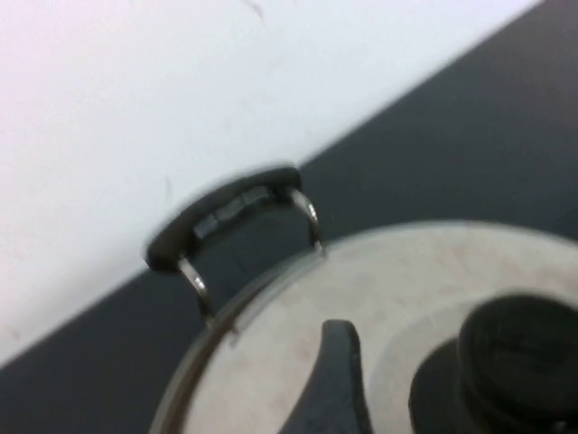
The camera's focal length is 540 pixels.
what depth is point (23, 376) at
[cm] Looks like 37.9 cm.
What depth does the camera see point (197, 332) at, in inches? Roughly 15.5 in.
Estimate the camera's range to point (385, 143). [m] I'd say 0.538 m.
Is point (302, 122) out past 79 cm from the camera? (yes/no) no
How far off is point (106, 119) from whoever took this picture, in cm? 34.4 cm or so.
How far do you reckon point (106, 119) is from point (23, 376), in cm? It's about 18.7 cm.
